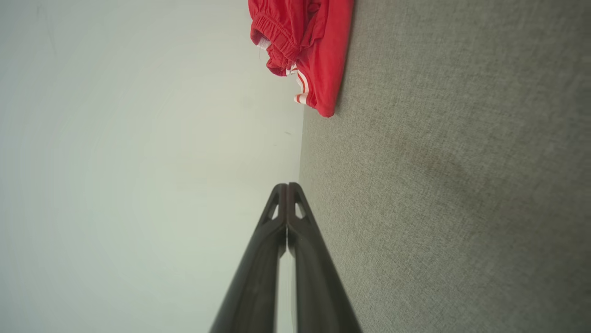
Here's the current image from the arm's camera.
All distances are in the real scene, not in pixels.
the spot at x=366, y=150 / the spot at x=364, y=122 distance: 0.9 inches
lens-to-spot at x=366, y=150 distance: 6.5 inches
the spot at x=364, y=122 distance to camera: 6.7 inches
